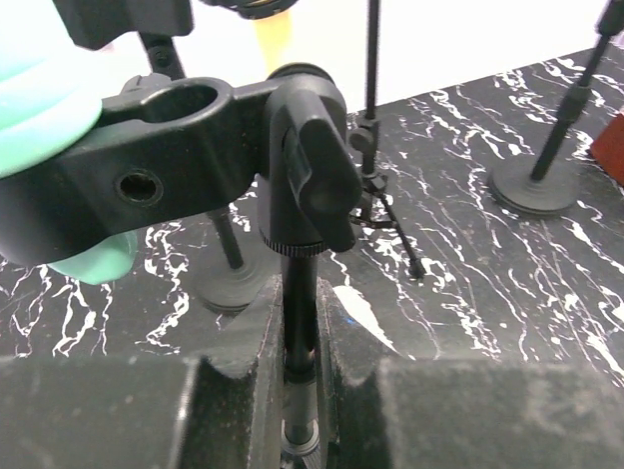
range the surface at (43, 321) to the surface at (79, 33) (cm)	35
the surface at (275, 345) range from camera (cm)	9
nearest pick (the surface at (405, 333), the surface at (84, 42))	surface at (84, 42)
distance from camera to the surface at (461, 345) (cm)	39
sensor-to-surface at (79, 33) distance (cm)	22
3D dist the surface at (461, 345) to the surface at (275, 345) (cm)	35
